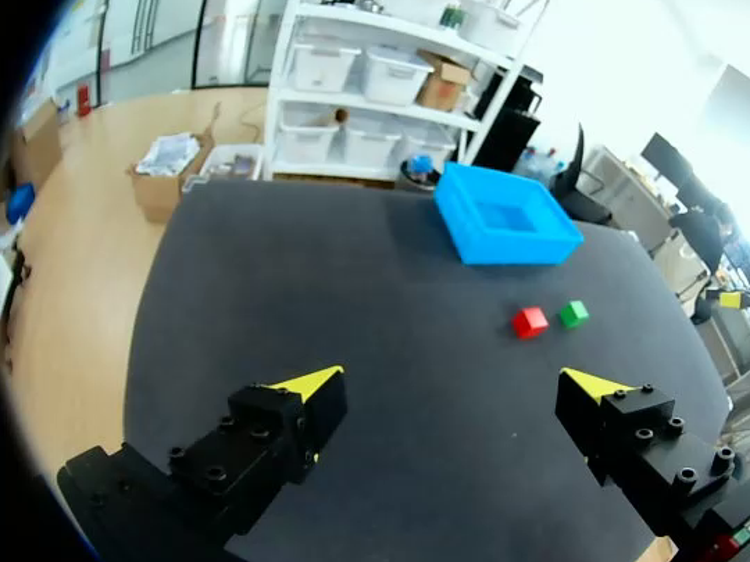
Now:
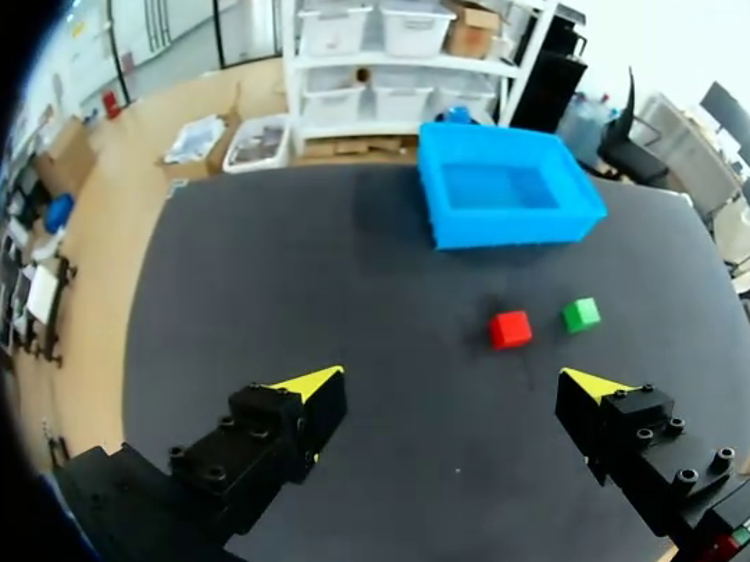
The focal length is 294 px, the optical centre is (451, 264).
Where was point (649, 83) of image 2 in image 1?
[593, 137]
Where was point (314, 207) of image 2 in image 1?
[352, 220]
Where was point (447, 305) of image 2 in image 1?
[480, 305]
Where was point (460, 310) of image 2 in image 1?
[489, 308]
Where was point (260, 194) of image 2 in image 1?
[295, 202]
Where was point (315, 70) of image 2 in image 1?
[294, 104]
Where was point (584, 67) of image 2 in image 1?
[537, 123]
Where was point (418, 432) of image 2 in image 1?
[478, 405]
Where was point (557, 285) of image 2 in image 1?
[552, 293]
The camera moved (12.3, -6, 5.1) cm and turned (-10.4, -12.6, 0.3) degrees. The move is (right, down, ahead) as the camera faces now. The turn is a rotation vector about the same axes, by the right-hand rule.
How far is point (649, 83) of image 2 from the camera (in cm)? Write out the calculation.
Same point in image 1: (593, 137)
Lens distortion: too large to triangulate
Depth by eye ≈ 166.2 cm
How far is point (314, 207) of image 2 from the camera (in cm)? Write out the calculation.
Same point in image 1: (352, 220)
Lens distortion: too large to triangulate
Depth by eye ≈ 34.2 cm
